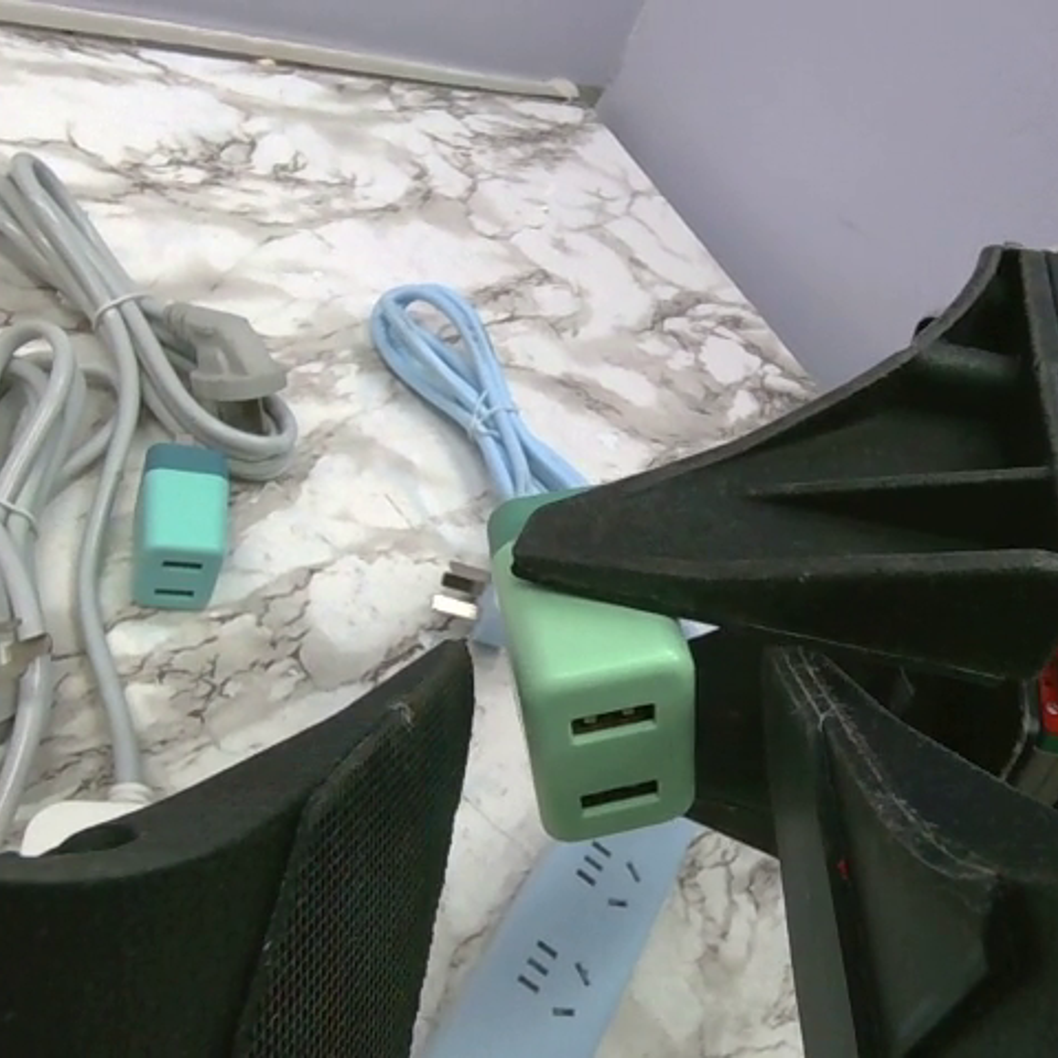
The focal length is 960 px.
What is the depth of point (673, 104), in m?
0.78
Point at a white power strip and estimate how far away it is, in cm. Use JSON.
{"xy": [547, 981], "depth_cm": 30.2}
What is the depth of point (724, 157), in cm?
75.1
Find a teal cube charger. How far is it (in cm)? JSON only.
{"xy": [184, 490], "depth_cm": 32.7}
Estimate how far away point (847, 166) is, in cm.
67.8
